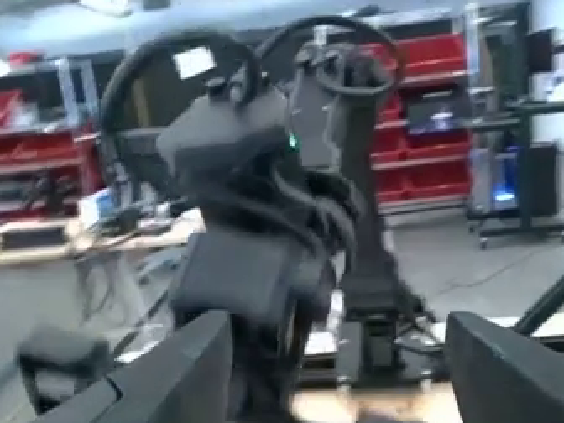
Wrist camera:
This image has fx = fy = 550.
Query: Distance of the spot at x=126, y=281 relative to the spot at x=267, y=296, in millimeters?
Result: They're about 3452 mm apart.
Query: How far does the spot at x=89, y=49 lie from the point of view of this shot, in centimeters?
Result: Maybe 458.6 cm.
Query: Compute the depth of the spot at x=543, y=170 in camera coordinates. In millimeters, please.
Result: Looks like 3675 mm.
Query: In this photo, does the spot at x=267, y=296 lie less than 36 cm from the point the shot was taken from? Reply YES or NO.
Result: YES
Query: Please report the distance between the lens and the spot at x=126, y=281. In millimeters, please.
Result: Depth: 3503 mm.
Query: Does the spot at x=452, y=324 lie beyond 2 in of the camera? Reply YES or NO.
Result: YES
